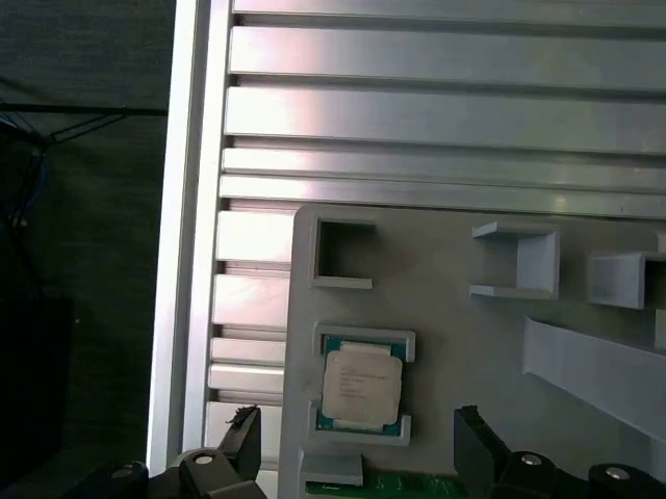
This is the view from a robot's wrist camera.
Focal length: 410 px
When the surface at (587, 384) and the surface at (378, 31) are compared by distance to the camera, the closer is the surface at (587, 384).
When the surface at (108, 337) and the surface at (524, 177) are compared by distance to the camera, the closer is the surface at (524, 177).
The surface at (539, 72) lies at roughly 10.0 inches from the camera.
From the viewpoint of this photo, the surface at (449, 288) is 9.7 inches away.
The surface at (604, 172) sits 9.9 inches from the camera.
